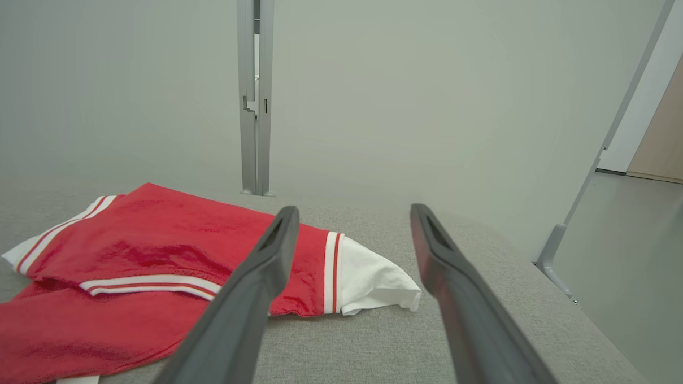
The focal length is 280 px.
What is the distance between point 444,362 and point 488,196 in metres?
0.711

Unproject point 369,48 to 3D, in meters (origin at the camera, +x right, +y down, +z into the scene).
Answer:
(0.070, -0.353, 0.678)

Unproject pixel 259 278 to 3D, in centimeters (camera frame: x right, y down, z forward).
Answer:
(-2.3, 2.4, 7.8)

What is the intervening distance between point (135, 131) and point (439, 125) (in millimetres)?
823

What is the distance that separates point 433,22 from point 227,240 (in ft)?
2.222

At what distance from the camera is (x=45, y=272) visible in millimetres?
233

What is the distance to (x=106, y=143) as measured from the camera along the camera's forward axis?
0.749 meters

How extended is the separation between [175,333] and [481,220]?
871mm

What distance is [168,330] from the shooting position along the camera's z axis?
227 mm

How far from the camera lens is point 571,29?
66.7 cm

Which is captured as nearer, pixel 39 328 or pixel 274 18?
pixel 39 328

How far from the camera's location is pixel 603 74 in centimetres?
71.1

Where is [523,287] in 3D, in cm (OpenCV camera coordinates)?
(24.3, 12.7, 36.5)

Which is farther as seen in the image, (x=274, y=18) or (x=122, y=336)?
(x=274, y=18)

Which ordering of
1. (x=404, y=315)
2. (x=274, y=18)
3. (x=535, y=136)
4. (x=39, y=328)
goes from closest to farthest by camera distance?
(x=39, y=328)
(x=404, y=315)
(x=274, y=18)
(x=535, y=136)

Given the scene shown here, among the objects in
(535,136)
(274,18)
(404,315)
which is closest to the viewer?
(404,315)

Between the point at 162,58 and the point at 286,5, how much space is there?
1.083 ft

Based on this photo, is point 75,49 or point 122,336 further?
point 75,49

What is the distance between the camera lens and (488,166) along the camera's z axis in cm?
80.6

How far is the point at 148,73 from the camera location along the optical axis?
0.684m

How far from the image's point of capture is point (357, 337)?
0.259m

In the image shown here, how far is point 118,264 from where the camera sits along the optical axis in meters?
0.253

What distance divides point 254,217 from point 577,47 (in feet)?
2.917
